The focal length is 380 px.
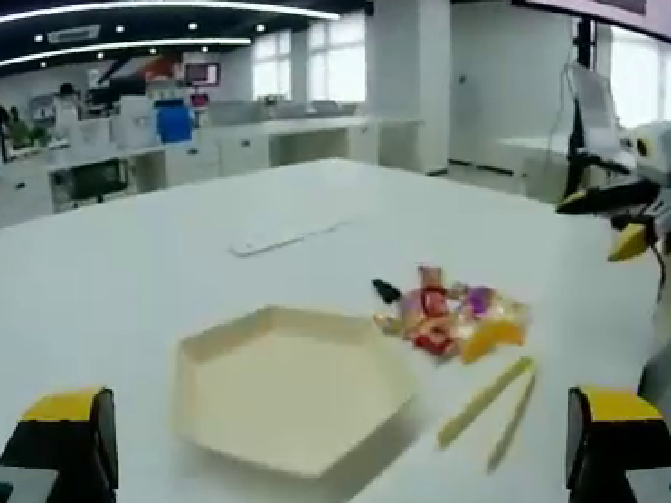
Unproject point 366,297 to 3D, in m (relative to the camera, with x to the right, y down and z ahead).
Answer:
(0.040, 0.060, 0.498)

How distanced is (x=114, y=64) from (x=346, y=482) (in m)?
7.321

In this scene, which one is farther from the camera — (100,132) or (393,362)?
(100,132)

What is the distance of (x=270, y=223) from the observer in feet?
2.533

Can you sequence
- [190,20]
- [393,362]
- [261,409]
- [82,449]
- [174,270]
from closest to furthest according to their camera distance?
1. [82,449]
2. [261,409]
3. [393,362]
4. [174,270]
5. [190,20]

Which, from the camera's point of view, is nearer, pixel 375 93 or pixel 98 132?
pixel 98 132

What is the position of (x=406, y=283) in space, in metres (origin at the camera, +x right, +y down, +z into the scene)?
(0.100, 0.045, 0.534)

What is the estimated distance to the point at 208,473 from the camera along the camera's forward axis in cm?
24.3

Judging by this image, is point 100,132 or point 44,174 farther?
point 100,132

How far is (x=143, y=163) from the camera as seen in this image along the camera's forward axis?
8.636 feet

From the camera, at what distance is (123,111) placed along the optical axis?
213.4 centimetres

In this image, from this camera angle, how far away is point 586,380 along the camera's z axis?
0.316m

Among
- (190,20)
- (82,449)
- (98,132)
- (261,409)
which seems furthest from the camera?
(190,20)

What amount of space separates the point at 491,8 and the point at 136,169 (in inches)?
187.78

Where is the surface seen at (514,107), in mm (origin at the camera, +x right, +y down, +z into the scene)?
(2313, -1821, 4283)

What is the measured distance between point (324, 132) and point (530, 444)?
11.154 feet

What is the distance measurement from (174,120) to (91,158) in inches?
26.09

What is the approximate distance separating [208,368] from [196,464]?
0.115 metres

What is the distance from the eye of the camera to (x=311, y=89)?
5.900 metres

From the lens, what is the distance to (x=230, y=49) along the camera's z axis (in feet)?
18.661

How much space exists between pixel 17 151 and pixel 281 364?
5.547 metres

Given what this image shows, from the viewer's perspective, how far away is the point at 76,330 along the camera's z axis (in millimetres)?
396

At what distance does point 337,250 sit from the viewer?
25.27 inches
